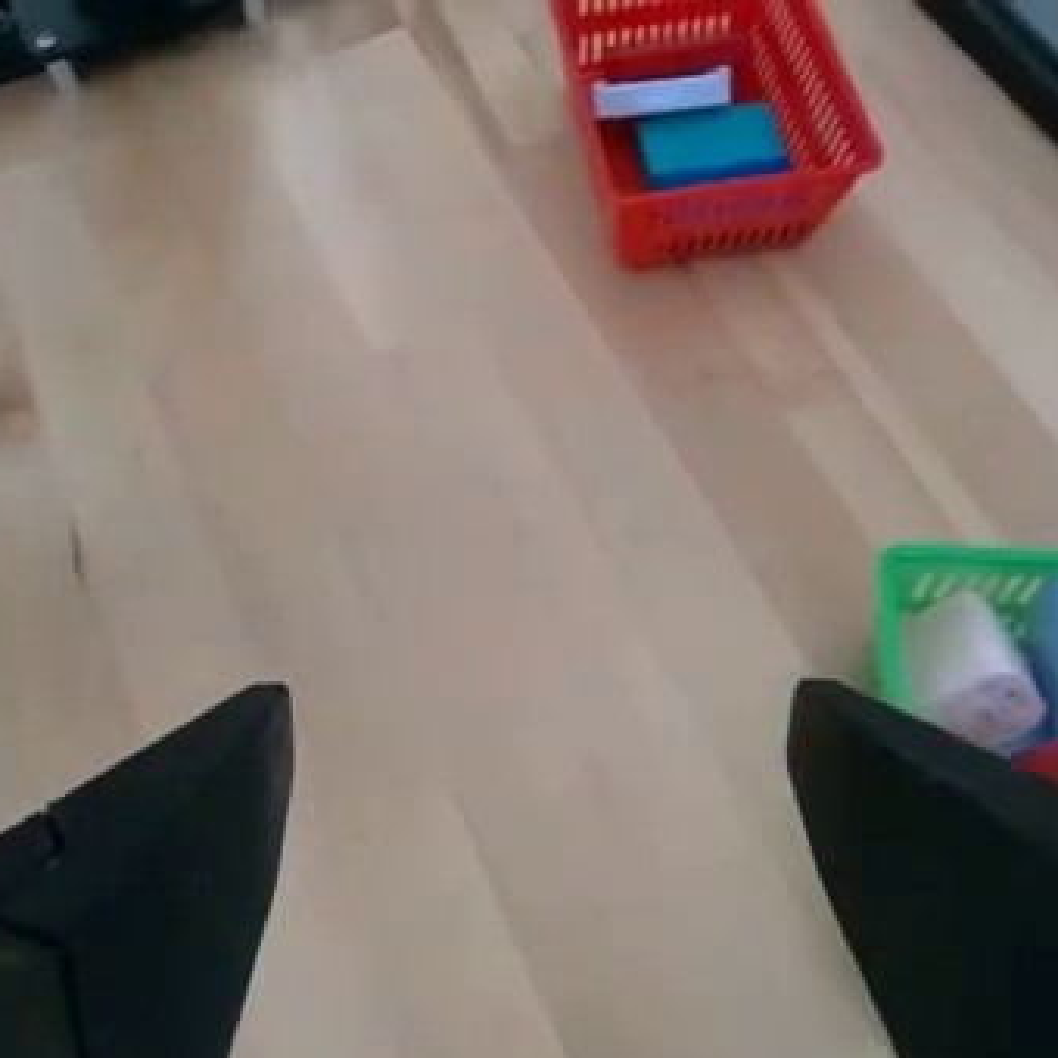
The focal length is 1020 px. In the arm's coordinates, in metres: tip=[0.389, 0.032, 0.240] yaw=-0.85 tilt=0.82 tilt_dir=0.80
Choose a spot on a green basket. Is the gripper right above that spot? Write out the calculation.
Green basket: pixel (922, 571)
Going straight down, the gripper lands at: (557, 941)
Error right in the picture ≈ 0.124 m
Error up in the picture ≈ 0.111 m
Picture right, in the arm's axes = (cos(yaw), sin(yaw)) = (cos(-0.85), sin(-0.85)) = (0.660, -0.751)
Picture up, in the arm's axes = (-sin(yaw), cos(yaw)) = (0.751, 0.660)
Move = error right * picture right + error up * picture up = 0.124 * (0.660, -0.751) + 0.111 * (0.751, 0.660) = (0.165, -0.020) m
Goal = tip + move = (0.389, 0.032) + (0.165, -0.020) = (0.554, 0.012) m
Distance to move = sqrt(0.165^2 + (-0.020)^2) = 0.166 m
Lined up (within 0.02 m)? 0.166 >= 0.02, so no
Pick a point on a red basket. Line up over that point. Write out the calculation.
Red basket: pixel (819, 113)
Going straight down, the gripper lands at: (557, 941)
Error right in the picture ≈ 0.127 m
Error up in the picture ≈ 0.332 m
Picture right, in the arm's axes = (cos(yaw), sin(yaw)) = (cos(-0.85), sin(-0.85)) = (0.660, -0.751)
Picture up, in the arm's axes = (-sin(yaw), cos(yaw)) = (0.751, 0.660)
Move = error right * picture right + error up * picture up = 0.127 * (0.660, -0.751) + 0.332 * (0.751, 0.660) = (0.333, 0.124) m
Goal = tip + move = (0.389, 0.032) + (0.333, 0.124) = (0.722, 0.156) m
Distance to move = sqrt(0.333^2 + 0.124^2) = 0.355 m
Lined up before moving (within 0.02 m)? 0.355 >= 0.02, so no
